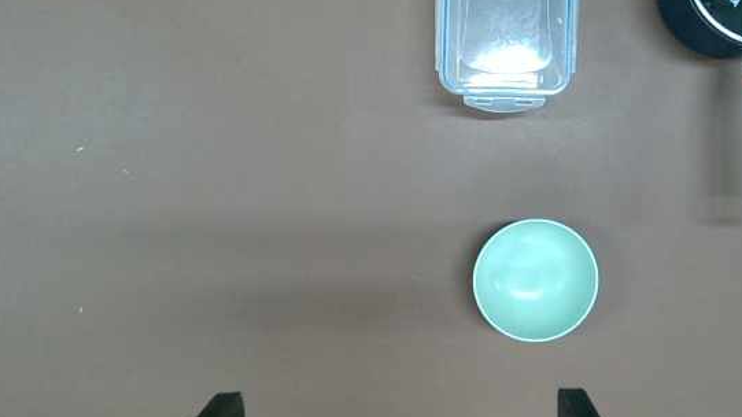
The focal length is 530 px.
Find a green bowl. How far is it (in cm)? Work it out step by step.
Location: (535, 281)
Edge pixels: (472, 281), (598, 281)
Apparent size = 598 - 472 = 126 px
Real size: about 13.8 cm
Distance = focal length * real size / apparent size = 530 * 13.8 / 126 = 58.0 cm
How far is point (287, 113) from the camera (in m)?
0.608
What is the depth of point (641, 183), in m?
0.609
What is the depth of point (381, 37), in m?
0.599
